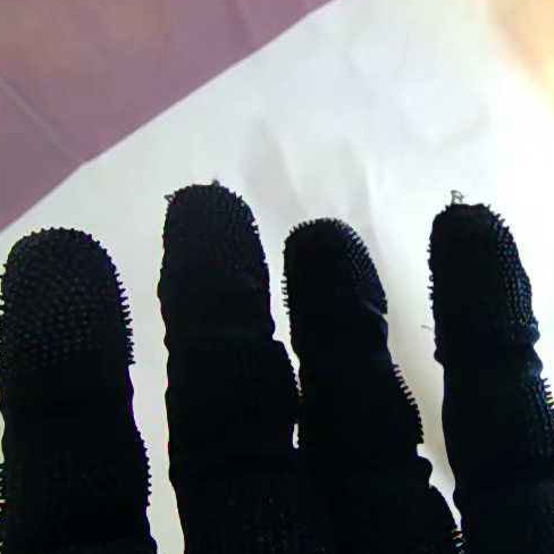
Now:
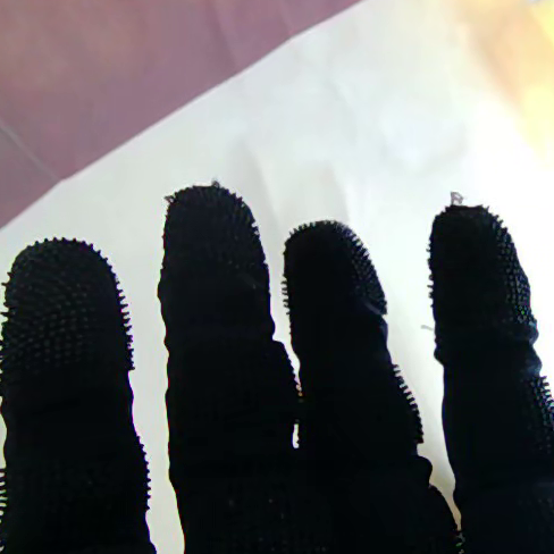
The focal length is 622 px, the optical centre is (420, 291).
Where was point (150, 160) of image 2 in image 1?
[170, 140]
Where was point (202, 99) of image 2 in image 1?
[220, 77]
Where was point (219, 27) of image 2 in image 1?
[236, 4]
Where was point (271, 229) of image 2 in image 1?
[285, 216]
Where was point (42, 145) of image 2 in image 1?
[64, 127]
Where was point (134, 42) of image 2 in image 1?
[151, 21]
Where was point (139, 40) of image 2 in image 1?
[156, 19]
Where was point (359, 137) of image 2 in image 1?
[378, 113]
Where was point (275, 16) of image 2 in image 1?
out of view
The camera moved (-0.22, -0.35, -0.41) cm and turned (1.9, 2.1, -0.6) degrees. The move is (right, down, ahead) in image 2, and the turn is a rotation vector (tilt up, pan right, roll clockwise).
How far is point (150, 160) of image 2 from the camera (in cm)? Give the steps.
Same point in image 1: (170, 140)
Lens distortion: small
With the camera's turn undone = (170, 140) rotated by (-1.9, -2.1, 0.6) degrees = (147, 157)
Shift in x = 147 - 150 = -3 px, too small to triangulate
Depth by eye ≈ 75.9 cm
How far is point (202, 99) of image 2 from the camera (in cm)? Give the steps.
Same point in image 1: (220, 77)
Lens distortion: small
With the camera's turn undone = (220, 77) rotated by (-1.9, -2.1, 0.6) degrees = (199, 95)
Shift in y = 95 - 99 = -4 px, too small to triangulate
Depth by eye ≈ 77.6 cm
